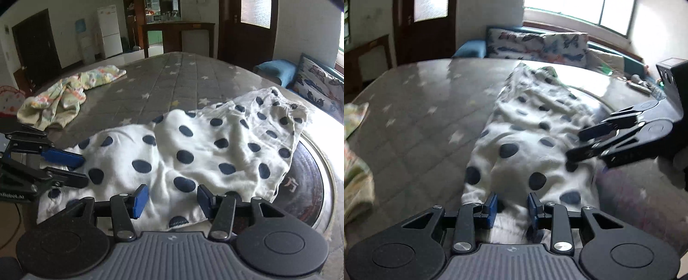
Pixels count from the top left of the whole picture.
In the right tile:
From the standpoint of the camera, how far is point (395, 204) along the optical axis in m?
0.153

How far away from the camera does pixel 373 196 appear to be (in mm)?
153

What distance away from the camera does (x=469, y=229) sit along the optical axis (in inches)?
2.80

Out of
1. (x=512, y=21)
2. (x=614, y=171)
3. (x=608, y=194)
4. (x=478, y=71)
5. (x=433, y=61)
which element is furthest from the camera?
(x=512, y=21)

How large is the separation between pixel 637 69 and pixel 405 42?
3.255 metres

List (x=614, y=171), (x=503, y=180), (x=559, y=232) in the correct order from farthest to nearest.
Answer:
(x=614, y=171) > (x=503, y=180) > (x=559, y=232)

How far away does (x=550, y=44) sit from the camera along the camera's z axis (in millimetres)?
1679

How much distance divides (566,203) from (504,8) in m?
2.135

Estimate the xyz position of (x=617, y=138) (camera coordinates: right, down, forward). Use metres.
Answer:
(0.102, -0.003, 0.151)

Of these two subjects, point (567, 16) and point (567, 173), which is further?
point (567, 16)

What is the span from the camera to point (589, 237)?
67 mm

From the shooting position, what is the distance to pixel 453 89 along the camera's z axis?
0.370m

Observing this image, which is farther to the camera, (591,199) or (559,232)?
(591,199)

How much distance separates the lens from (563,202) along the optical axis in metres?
0.155

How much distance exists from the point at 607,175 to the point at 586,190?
75 mm

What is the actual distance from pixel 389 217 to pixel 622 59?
2.520 metres

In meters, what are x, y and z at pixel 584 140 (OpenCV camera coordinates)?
(0.104, -0.002, 0.247)

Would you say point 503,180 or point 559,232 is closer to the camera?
point 559,232

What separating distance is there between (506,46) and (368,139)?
172.0 cm

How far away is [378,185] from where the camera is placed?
0.544 feet

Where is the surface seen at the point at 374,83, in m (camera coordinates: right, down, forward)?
(-0.473, -0.206, 0.413)

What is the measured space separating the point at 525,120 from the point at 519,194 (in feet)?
0.454

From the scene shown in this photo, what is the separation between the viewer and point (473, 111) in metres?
0.307
